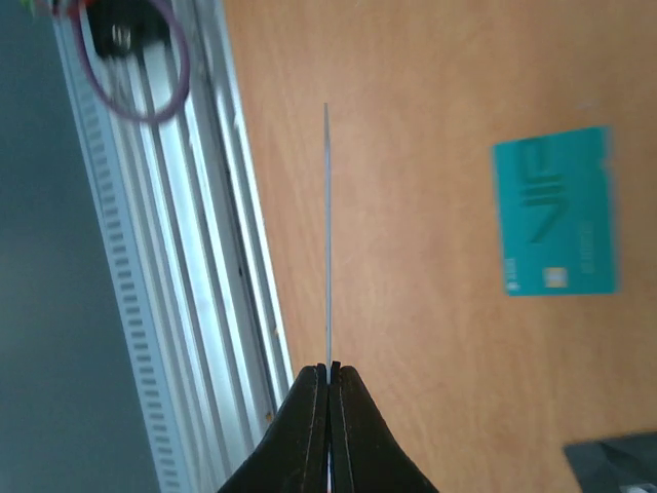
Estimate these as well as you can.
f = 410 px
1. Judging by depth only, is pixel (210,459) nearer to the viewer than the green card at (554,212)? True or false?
false
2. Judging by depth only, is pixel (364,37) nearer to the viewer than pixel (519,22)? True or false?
false
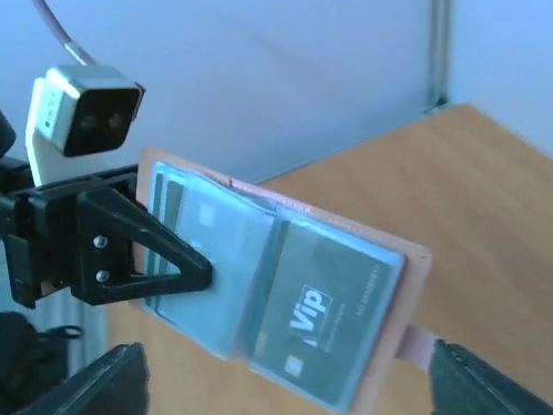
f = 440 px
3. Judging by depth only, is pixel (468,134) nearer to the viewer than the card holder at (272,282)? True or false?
false
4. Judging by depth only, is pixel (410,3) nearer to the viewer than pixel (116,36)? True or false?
false
